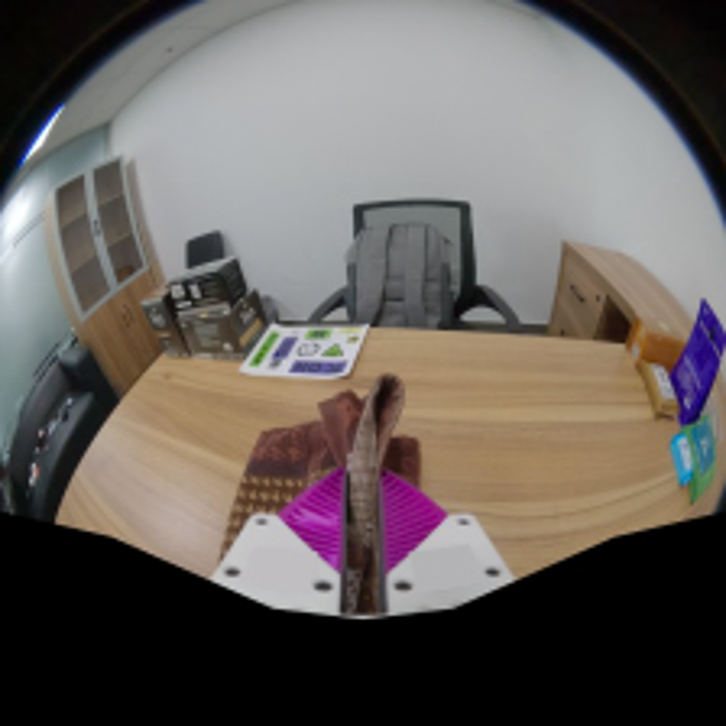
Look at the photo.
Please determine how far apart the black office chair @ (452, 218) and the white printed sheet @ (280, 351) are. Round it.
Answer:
A straight line from the black office chair @ (452, 218) to the white printed sheet @ (280, 351) would be 74 centimeters long.
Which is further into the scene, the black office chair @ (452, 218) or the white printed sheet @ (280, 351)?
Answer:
Checking the black office chair @ (452, 218) against the white printed sheet @ (280, 351), the farther from the camera turns out to be the black office chair.
